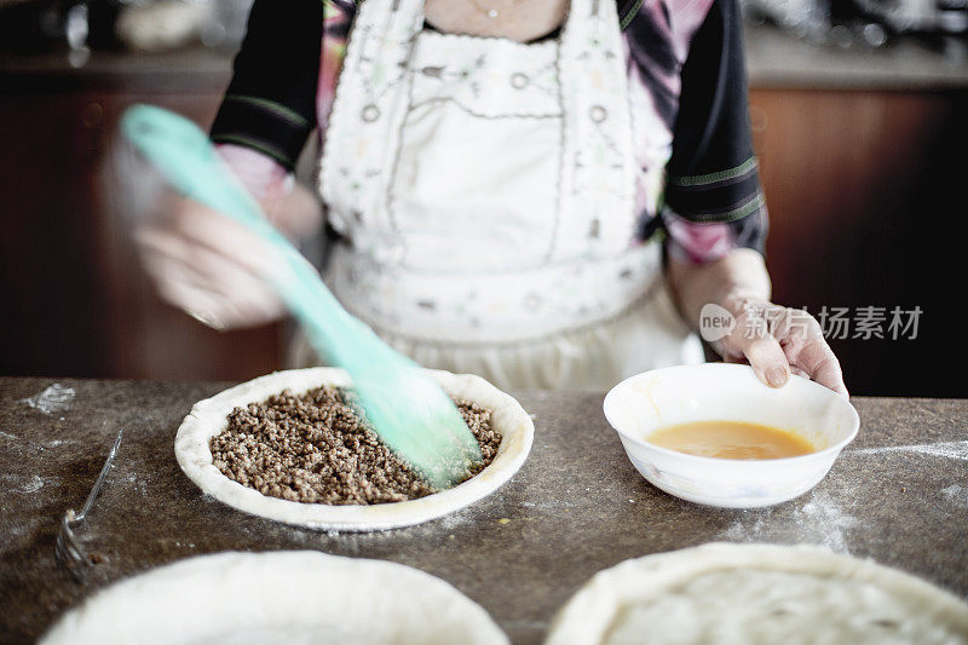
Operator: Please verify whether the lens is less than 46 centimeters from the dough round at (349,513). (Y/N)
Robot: N
